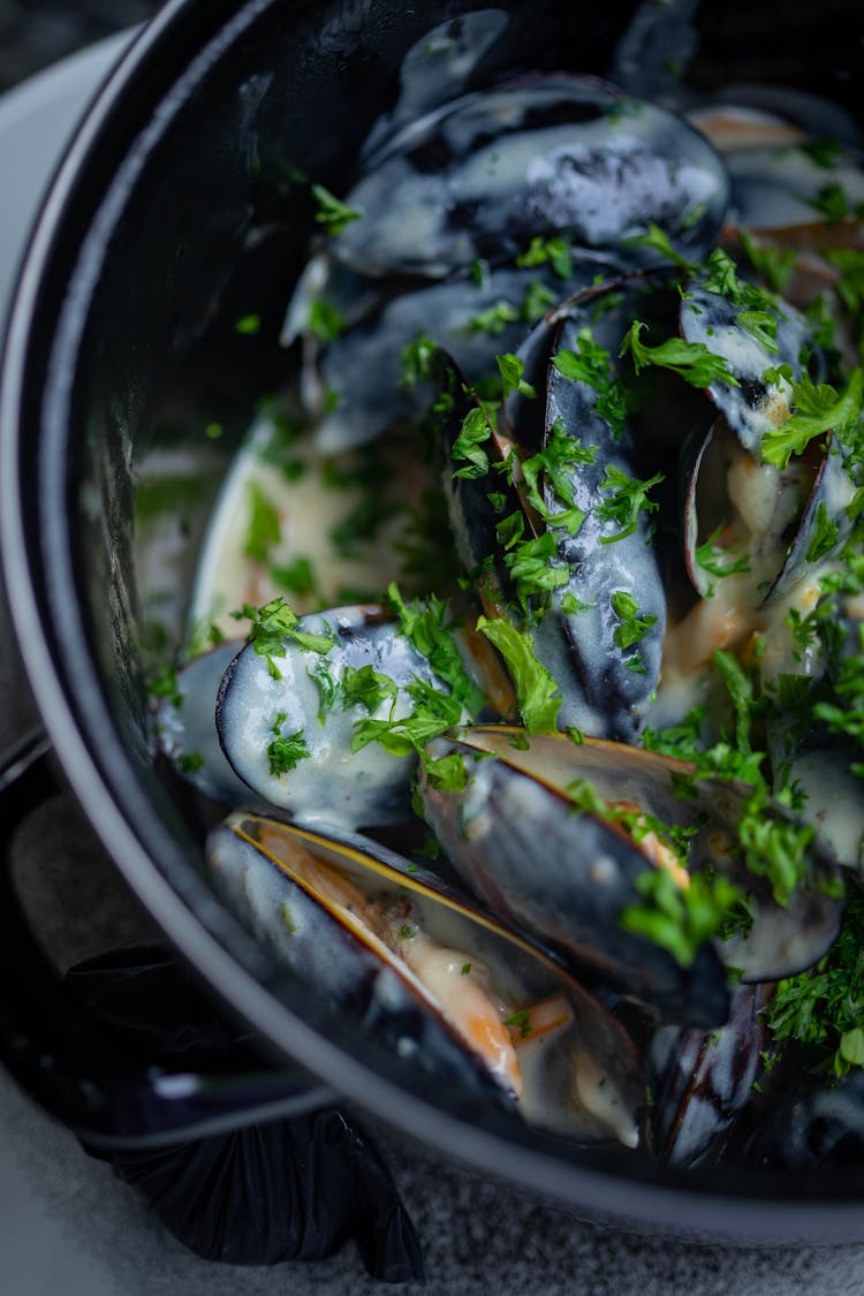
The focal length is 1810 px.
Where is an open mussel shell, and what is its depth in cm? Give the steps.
Location: (605, 545)
Opposite edges: (582, 308), (624, 739)
Size in pixels = √((624 - 582)² + (739 - 308)²) = 433 px
Real size ≈ 5.3 cm
Depth = focal length · real size / size in pixels = 1810 · 5.3 / 433 = 22.2 cm
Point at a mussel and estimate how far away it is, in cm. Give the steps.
Location: (429, 977)
Opposite edges: (216, 830), (638, 1113)
Size in pixels = √((638 - 216)² + (1113 - 830)²) = 508 px
Real size ≈ 6.1 cm
Depth = focal length · real size / size in pixels = 1810 · 6.1 / 508 = 21.7 cm
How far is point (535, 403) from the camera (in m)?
0.229
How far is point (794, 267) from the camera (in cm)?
26.0
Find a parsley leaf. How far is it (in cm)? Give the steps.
Location: (682, 911)
Opposite edges: (621, 919), (741, 901)
Size in pixels = √((741 - 621)² + (919 - 901)²) = 121 px
Real size ≈ 1.3 cm
Depth = focal length · real size / size in pixels = 1810 · 1.3 / 121 = 19.4 cm
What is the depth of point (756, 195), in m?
0.266
